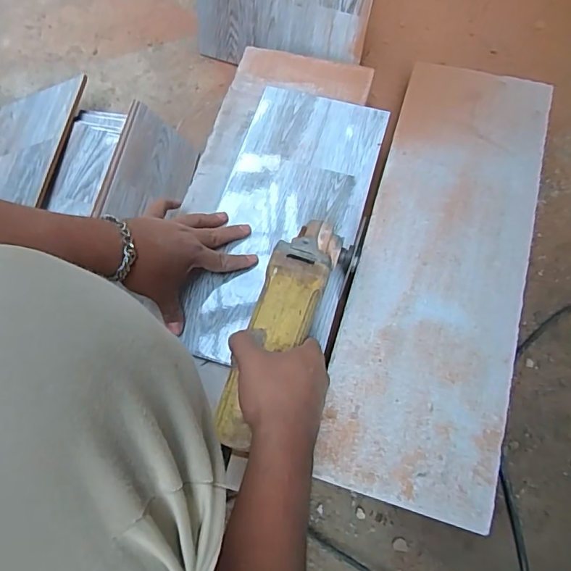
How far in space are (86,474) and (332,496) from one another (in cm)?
46.8

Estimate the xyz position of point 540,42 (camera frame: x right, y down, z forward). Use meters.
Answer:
(0.449, -0.429, 0.826)

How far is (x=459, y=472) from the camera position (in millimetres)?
486

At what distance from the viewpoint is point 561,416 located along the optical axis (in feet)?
1.92

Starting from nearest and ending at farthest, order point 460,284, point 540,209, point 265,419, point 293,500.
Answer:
point 293,500, point 265,419, point 460,284, point 540,209

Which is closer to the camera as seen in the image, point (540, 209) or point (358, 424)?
point (358, 424)

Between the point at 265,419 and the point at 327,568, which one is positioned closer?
the point at 265,419

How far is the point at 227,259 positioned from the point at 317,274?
0.391ft

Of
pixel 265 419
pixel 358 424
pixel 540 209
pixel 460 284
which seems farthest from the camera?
pixel 540 209

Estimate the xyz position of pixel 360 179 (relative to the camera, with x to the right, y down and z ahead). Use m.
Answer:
(0.099, -0.139, 0.615)

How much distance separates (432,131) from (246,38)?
1.115ft

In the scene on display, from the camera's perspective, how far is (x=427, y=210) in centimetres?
60.4

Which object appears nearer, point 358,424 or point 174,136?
point 358,424

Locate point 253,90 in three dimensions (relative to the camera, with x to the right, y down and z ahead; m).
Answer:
(-0.047, -0.284, 0.681)

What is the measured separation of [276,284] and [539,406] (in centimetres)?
37.7

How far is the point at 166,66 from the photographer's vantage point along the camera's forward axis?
2.651ft

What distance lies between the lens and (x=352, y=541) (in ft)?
1.75

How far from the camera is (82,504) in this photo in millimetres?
136

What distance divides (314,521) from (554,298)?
435mm

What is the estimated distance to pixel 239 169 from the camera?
0.62 m

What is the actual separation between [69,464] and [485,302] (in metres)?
0.52

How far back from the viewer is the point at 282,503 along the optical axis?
12.96 inches

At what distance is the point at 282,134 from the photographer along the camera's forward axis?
64.0 centimetres
